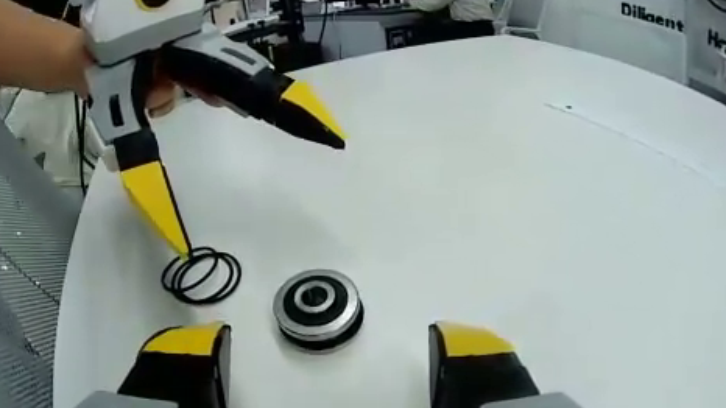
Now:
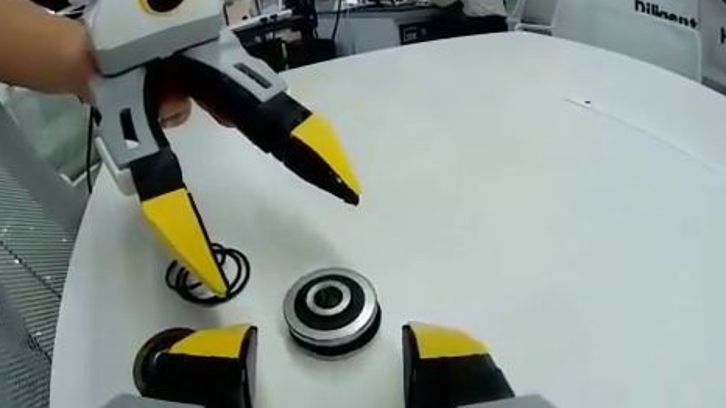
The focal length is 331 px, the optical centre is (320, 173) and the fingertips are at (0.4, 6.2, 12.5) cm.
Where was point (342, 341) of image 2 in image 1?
[328, 336]
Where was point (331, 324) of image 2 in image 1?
[317, 321]
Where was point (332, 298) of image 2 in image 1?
[318, 296]
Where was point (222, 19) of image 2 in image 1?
[208, 18]
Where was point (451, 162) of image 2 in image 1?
[434, 165]
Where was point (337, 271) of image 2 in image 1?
[323, 272]
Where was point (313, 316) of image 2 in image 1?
[301, 314]
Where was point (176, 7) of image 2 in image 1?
[166, 2]
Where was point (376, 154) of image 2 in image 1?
[364, 152]
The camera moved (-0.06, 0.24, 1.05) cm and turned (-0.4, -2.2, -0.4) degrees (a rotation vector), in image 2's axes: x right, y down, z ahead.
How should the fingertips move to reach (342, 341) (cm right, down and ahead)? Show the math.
Same point in image 1: (328, 336)
Lens distortion: too large to triangulate
Depth by eye ≈ 12.7 cm
Right of the camera ≈ 0.9 cm
Down from the camera ≈ 7.1 cm
Offset = (right, down, depth) − fingertips = (0.9, 7.1, 12.7) − (0.4, 6.2, 12.5) = (0.5, 0.9, 0.2) cm
Would the fingertips close on that exact spot? yes
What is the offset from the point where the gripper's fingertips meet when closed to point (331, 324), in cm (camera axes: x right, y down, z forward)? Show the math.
Same point in image 1: (317, 321)
Lens distortion: small
Without the rotation = (317, 321) rotated by (0.4, 2.2, 0.4) degrees = (329, 318)
Shift in y = 318 − 324 = -6 px, too small to triangulate
Depth by eye ≈ 13.1 cm
Right of the camera ≈ 0.5 cm
Down from the camera ≈ 6.5 cm
Offset = (right, down, depth) − fingertips = (0.5, 6.5, 13.1) − (0.4, 6.2, 12.5) = (0.1, 0.3, 0.6) cm
Would the fingertips close on that exact spot? maybe
